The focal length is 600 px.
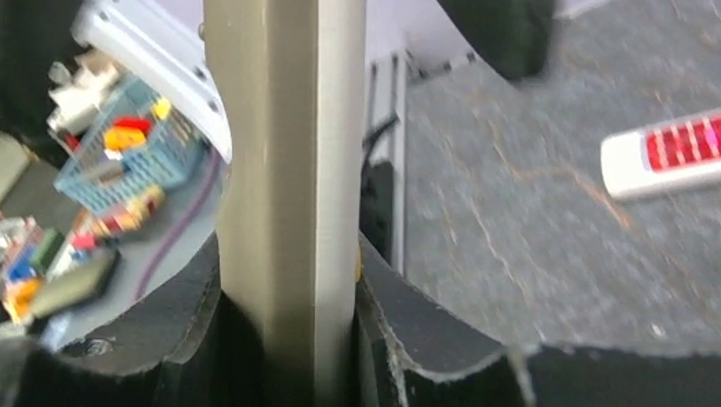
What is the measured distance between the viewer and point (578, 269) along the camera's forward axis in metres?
0.42

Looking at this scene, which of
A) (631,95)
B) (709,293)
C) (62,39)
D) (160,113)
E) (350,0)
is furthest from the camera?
(160,113)

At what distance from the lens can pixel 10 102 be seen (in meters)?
0.07

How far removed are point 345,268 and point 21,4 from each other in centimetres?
6.0

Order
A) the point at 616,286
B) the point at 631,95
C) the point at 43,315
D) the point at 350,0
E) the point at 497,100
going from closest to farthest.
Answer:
the point at 350,0 → the point at 616,286 → the point at 631,95 → the point at 497,100 → the point at 43,315

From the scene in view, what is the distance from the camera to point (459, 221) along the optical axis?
0.51 meters

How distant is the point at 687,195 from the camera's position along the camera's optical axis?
0.42m

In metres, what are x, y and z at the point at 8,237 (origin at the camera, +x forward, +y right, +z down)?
(2.901, -1.809, 0.183)

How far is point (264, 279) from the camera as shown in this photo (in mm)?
83

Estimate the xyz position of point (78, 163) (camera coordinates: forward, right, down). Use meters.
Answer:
(0.854, -0.425, -0.059)

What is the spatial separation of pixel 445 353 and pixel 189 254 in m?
0.64

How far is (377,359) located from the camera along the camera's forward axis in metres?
0.07

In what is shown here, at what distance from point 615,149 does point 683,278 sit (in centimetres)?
11.0

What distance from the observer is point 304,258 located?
3.28 inches

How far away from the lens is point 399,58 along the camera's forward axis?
2.459 feet

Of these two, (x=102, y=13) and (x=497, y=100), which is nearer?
(x=102, y=13)

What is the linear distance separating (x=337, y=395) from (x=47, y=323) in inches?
30.52

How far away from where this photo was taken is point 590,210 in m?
0.45

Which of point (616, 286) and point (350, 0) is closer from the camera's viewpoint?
point (350, 0)

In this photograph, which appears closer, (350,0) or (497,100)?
(350,0)

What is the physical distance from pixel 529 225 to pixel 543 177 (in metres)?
0.05

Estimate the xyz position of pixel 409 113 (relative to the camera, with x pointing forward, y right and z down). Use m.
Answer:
(0.656, 0.051, -0.098)

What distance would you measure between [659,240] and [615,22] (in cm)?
26.5
